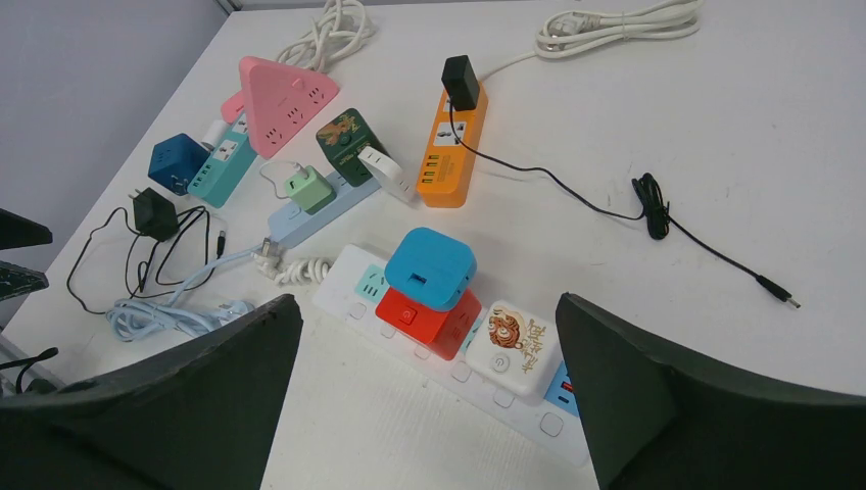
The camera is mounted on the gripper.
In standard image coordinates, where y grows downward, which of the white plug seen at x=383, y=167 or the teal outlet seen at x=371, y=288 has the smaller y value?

the white plug

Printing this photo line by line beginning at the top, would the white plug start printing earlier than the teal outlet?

yes

